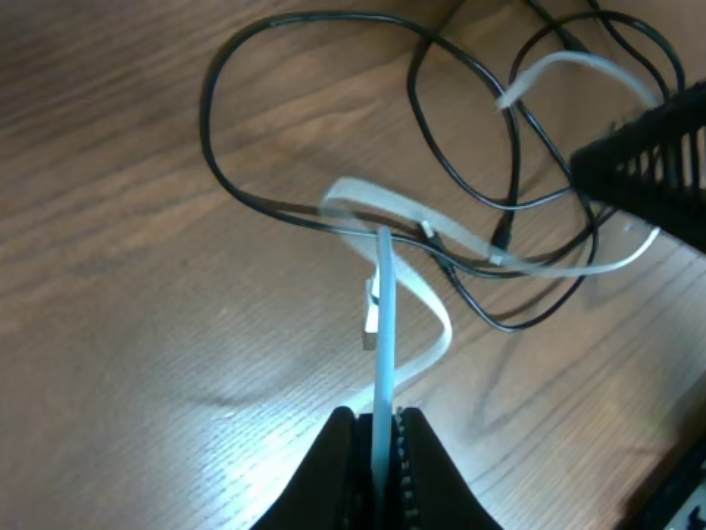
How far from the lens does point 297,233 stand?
0.981 ft

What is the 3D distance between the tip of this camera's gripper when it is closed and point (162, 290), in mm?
212

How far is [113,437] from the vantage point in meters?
0.267

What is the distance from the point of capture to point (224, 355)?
0.285 meters

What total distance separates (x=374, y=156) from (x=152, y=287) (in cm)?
15.7

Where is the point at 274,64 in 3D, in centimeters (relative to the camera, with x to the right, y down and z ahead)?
(-4.8, -12.3, 29.6)

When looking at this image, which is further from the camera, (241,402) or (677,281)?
(677,281)

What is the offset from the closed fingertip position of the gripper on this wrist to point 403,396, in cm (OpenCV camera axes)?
(3.0, 5.4, 22.4)

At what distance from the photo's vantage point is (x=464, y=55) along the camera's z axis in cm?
33.3

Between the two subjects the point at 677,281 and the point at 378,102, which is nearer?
the point at 378,102

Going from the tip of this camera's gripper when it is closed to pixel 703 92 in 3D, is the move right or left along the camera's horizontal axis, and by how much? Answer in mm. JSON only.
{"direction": "right", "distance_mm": 98}

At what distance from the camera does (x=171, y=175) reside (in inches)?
10.90

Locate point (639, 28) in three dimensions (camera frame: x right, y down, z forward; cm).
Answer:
(24.2, -20.0, 38.7)

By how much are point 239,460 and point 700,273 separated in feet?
1.364

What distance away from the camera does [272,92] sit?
11.61 inches

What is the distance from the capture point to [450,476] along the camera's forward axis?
0.067m

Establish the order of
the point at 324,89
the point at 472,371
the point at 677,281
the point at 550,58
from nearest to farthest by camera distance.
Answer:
the point at 324,89 < the point at 472,371 < the point at 550,58 < the point at 677,281

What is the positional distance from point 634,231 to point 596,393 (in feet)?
0.453

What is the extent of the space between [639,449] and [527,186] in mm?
243

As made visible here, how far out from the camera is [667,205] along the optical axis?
15.9cm

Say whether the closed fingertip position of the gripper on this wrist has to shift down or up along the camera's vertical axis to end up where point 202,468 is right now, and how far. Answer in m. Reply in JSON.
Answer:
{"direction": "down", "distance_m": 0.084}

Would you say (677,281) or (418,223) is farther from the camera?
(677,281)

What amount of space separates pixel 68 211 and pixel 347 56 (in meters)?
0.189

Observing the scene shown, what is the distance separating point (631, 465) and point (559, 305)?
15.7 centimetres

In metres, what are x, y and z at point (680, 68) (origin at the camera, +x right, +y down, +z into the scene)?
(0.288, -0.173, 0.401)

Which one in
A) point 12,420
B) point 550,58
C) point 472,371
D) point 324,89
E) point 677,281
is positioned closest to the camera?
point 12,420

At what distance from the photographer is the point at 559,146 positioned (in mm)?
362
